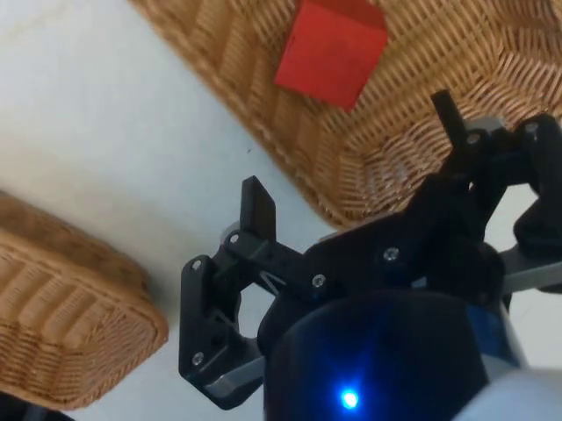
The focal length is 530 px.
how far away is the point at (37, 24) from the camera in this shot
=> Approximately 35.4 cm.
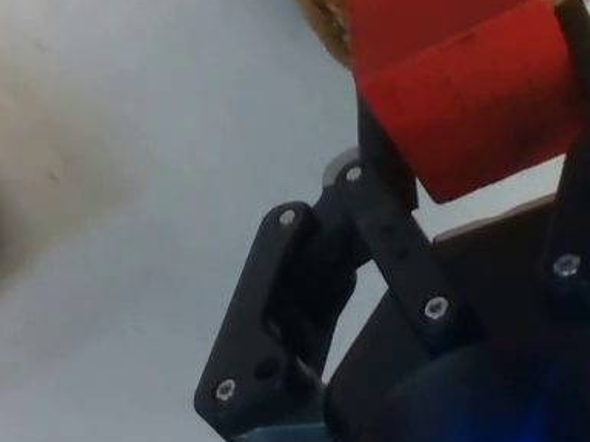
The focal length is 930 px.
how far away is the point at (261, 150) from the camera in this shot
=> Approximately 44.4 cm.
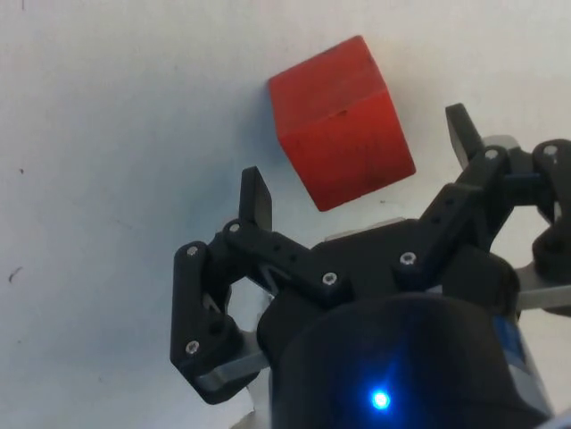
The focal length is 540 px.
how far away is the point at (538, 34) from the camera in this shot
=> Approximately 26.3 cm.
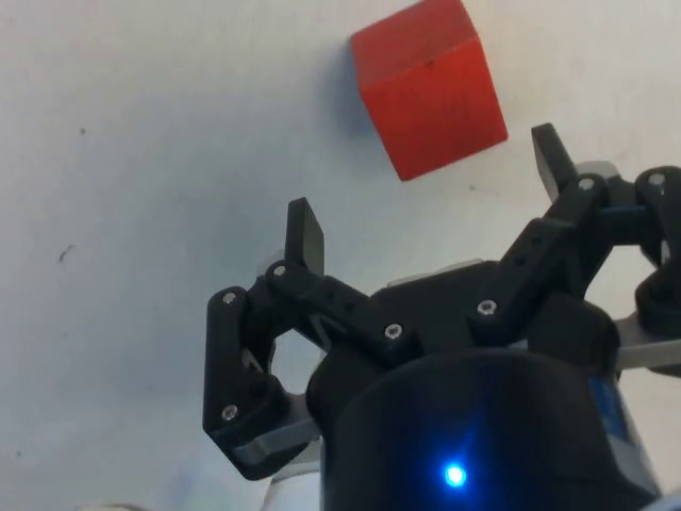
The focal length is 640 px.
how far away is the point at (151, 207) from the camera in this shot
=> Approximately 34.5 cm.
